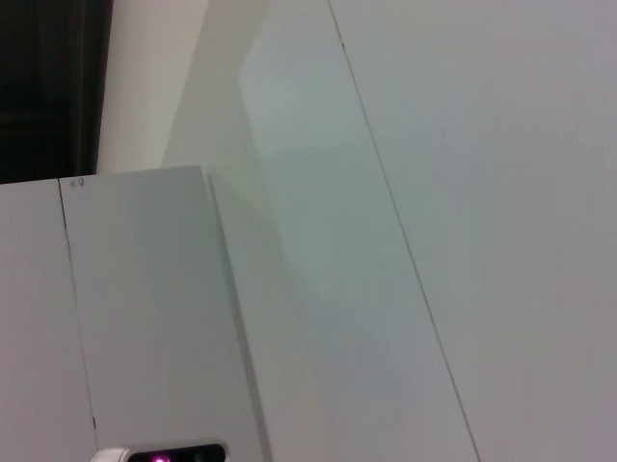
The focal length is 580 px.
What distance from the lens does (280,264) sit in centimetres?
110.9

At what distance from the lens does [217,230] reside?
1.479 metres

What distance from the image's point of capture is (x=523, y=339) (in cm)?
57.5

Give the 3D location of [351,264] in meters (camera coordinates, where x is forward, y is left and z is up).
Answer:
(0.849, -0.053, -0.046)

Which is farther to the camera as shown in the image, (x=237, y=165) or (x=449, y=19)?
(x=237, y=165)

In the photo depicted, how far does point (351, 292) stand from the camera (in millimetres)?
858

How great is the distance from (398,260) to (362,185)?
119 millimetres

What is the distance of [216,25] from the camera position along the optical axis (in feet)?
4.073

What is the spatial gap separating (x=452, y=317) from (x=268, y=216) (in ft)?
1.794

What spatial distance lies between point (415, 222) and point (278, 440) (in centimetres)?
75.7

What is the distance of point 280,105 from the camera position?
3.269 ft

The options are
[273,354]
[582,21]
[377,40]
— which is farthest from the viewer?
[273,354]

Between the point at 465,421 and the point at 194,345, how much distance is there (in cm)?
84.8

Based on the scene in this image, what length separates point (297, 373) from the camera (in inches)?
43.35

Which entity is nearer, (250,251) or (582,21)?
(582,21)

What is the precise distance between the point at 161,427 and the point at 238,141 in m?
0.661

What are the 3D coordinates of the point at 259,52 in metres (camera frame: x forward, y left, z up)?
(1.048, 0.099, 0.324)

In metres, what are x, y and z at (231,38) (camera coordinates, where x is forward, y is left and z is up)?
(1.167, 0.165, 0.388)

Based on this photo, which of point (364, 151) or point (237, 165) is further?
point (237, 165)

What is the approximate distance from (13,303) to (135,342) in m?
0.277

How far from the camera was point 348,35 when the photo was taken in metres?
0.773

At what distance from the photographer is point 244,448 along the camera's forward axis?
4.367 ft

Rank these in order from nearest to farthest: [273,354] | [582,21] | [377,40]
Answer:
[582,21], [377,40], [273,354]
